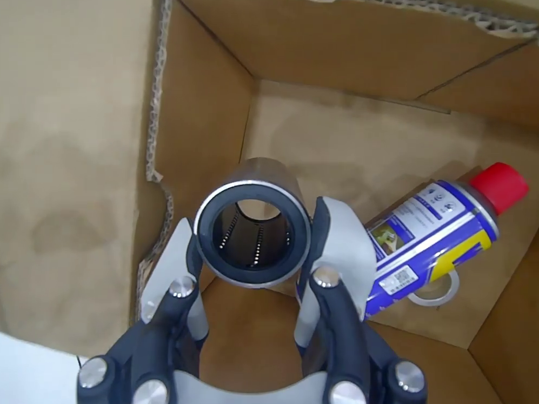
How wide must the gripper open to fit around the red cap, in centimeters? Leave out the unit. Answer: 3.1
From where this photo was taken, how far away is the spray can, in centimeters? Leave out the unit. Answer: 18.4
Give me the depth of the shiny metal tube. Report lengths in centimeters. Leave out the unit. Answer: 15.2
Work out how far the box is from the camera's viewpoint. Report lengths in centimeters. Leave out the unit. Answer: 12.9
